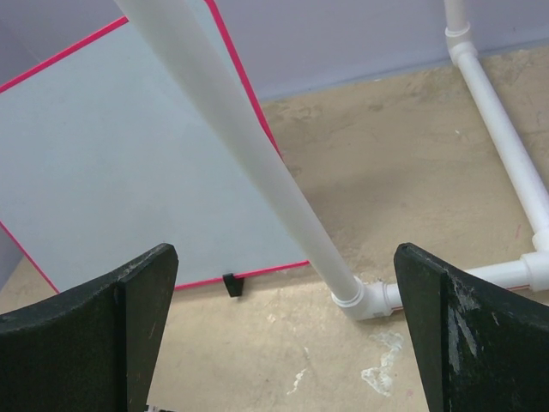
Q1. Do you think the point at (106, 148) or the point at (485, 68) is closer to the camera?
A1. the point at (106, 148)

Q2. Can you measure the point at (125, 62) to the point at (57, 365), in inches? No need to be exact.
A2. 14 inches

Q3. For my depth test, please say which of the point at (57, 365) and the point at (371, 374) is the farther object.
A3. the point at (371, 374)

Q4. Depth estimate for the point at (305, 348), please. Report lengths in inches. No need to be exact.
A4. 15 inches

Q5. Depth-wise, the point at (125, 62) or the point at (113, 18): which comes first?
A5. the point at (125, 62)

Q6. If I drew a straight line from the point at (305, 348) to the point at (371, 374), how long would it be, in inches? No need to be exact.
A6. 3 inches

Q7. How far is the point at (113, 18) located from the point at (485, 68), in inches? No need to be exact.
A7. 26 inches

